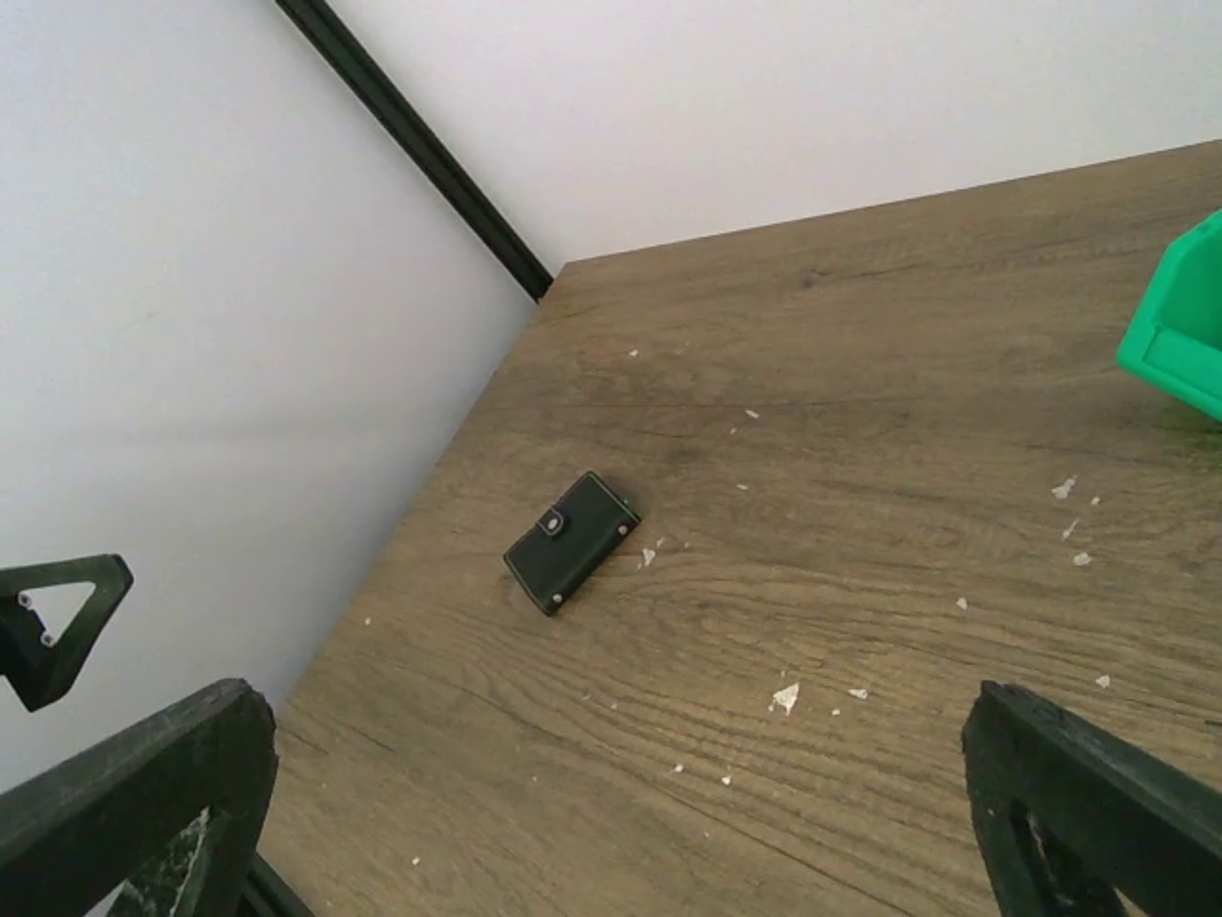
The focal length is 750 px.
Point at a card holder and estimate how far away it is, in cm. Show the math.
Pixel: (587, 524)
Endpoints: (525, 589), (614, 495)
Size in pixels = √((614 - 525)² + (589 - 495)²) = 129 px
True size ≈ 10.3 cm
Depth = focal length · true size / size in pixels = 750 · 10.3 / 129 = 59.9 cm
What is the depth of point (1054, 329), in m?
0.479
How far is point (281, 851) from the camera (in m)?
0.598
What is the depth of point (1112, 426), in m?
0.418
